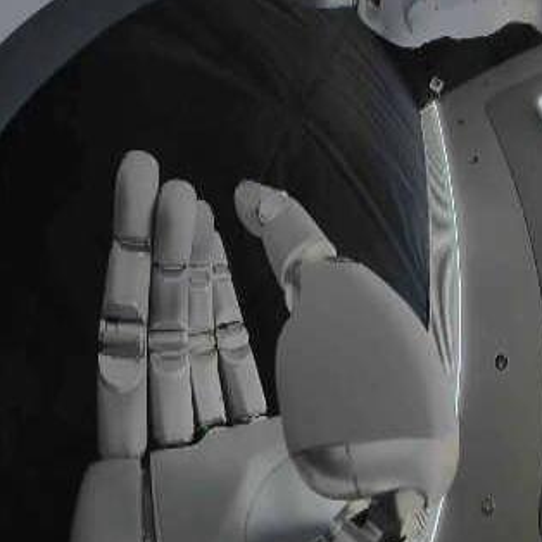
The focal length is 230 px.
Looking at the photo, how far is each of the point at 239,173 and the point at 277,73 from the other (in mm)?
509

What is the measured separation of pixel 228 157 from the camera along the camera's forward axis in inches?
26.45

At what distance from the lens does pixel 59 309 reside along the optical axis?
36.5cm

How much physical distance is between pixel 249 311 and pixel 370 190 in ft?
2.869

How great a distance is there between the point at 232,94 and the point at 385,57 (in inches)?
85.87

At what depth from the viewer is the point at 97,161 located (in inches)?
17.88

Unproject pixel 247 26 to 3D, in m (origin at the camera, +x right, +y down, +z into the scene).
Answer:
(-0.102, -0.893, 0.843)

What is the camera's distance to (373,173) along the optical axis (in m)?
1.186

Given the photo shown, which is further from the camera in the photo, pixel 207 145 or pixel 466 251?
pixel 466 251

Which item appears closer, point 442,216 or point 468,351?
point 468,351

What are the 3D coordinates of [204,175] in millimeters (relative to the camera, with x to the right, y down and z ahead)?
(-184, -216, 616)

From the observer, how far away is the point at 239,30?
31.83 inches

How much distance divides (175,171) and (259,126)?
1.156ft

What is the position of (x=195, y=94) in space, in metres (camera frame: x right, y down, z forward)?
(-0.237, -0.456, 0.644)

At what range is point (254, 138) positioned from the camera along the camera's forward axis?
2.442 feet

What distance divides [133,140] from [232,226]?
33.2cm

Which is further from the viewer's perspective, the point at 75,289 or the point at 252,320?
the point at 252,320

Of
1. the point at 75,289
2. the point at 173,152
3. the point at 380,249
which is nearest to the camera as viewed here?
the point at 75,289

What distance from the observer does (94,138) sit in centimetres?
45.4

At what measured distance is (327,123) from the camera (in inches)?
39.84

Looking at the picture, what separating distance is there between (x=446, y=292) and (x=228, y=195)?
156.5 cm

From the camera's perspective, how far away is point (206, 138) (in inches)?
25.13

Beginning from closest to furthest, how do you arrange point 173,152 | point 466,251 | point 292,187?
point 173,152, point 292,187, point 466,251
